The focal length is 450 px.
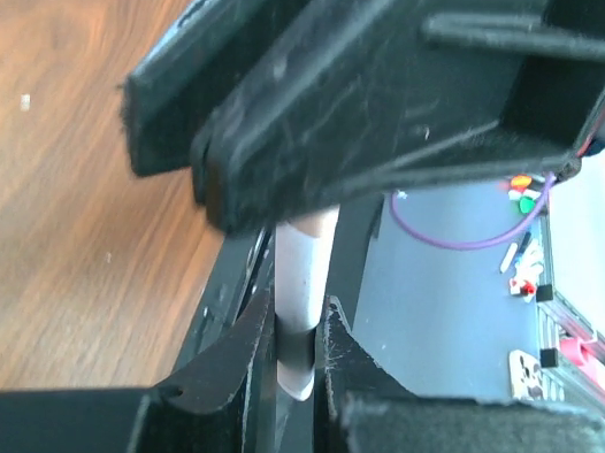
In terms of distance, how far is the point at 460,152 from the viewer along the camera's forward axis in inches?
3.20

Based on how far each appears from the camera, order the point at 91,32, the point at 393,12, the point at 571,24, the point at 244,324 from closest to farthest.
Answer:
the point at 393,12 → the point at 571,24 → the point at 244,324 → the point at 91,32

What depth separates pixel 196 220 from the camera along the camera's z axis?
13.69 inches

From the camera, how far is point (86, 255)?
28.7 cm

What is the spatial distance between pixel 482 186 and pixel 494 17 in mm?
687

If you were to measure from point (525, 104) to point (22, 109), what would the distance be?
301mm

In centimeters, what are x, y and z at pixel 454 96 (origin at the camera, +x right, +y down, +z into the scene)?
(2.5, -2.2, 7.3)

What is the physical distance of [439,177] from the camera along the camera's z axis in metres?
0.076

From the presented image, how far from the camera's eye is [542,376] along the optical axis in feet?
2.053

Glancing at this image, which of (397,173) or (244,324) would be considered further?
(244,324)

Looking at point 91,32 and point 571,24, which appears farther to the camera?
point 91,32

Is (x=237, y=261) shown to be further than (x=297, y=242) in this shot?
Yes

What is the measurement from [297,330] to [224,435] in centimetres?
5.3

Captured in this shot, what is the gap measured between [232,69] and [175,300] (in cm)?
27.8

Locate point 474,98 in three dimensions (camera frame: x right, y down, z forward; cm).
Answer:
(3.1, -2.3, 7.8)

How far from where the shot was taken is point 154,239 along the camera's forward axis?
320 mm

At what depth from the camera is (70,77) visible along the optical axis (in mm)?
314

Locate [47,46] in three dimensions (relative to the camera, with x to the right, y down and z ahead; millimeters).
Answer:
(-173, -122, 309)

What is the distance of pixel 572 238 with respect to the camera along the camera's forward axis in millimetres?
2366

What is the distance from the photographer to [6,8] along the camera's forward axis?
299mm

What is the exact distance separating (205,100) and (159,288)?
27.2cm

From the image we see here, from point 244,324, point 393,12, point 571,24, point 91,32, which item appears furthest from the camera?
point 91,32

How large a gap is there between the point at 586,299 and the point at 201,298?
2.347 metres
